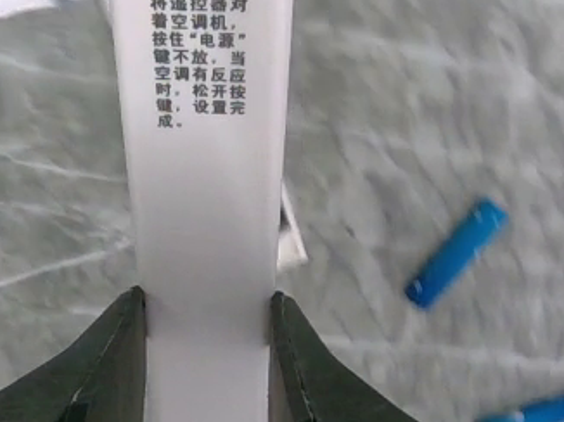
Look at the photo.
Input: Which one is more in the foreground, the spot at (455, 306) or the spot at (312, 403)?
A: the spot at (312, 403) B: the spot at (455, 306)
Output: A
Input: From this vantage point, how far off is the spot at (47, 270)?
A: 305 millimeters B: 155 millimeters C: 218 millimeters
Output: C
Input: depth check: the spot at (345, 386) vs the spot at (239, 104), which is farther
A: the spot at (345, 386) B: the spot at (239, 104)
Output: B
Input: What distance is the spot at (462, 163) from the camera at?
A: 498 millimeters B: 228 millimeters C: 48 millimeters D: 105 millimeters
Output: B
Input: What is the true 3D distance from the spot at (455, 306) to the spot at (239, 104)?
A: 95 millimeters B: 161 millimeters
Output: B
